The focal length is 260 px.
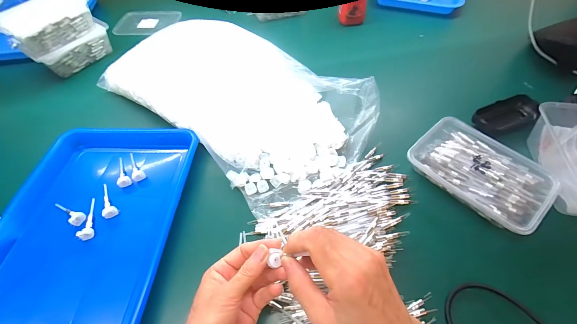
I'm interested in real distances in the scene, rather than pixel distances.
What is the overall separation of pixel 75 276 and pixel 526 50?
0.902 meters

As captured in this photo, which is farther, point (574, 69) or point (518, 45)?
point (518, 45)

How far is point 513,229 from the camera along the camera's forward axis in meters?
0.319

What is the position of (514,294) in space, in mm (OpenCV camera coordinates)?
(271, 159, 314)

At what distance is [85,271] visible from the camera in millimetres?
342

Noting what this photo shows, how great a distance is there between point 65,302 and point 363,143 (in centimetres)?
45.9

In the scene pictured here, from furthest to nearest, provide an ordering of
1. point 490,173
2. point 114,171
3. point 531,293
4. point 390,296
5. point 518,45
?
1. point 518,45
2. point 114,171
3. point 490,173
4. point 531,293
5. point 390,296

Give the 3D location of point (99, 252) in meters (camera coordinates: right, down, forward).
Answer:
(-0.259, 0.124, 0.359)

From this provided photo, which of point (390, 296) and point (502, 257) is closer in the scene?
point (390, 296)

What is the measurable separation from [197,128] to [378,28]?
0.522 meters

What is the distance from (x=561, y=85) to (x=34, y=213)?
3.046 feet

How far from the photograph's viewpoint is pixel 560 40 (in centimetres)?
47.5

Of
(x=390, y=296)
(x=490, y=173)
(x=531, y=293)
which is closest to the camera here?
(x=390, y=296)

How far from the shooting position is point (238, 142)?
0.453m

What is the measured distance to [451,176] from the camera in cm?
37.2

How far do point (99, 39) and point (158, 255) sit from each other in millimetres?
584

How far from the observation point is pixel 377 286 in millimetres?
193

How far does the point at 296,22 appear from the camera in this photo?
713 millimetres

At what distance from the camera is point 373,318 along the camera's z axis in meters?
0.184

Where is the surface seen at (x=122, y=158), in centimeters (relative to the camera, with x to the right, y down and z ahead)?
(-28.6, -0.7, 45.1)

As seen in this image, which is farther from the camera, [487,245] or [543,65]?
[543,65]

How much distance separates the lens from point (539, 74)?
525 mm

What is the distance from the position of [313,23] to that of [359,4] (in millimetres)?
130
